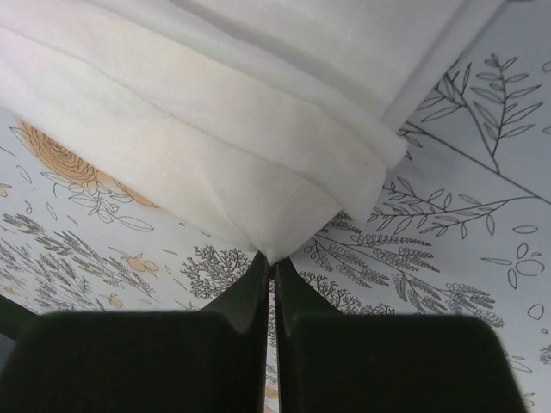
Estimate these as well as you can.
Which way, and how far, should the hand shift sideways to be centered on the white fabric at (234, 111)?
The lateral offset of the white fabric at (234, 111) from the gripper fingertips is 0.5 inches to the left.
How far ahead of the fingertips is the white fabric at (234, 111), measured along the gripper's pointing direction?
The gripper's remaining advance to be level with the white fabric at (234, 111) is 0.5 inches.
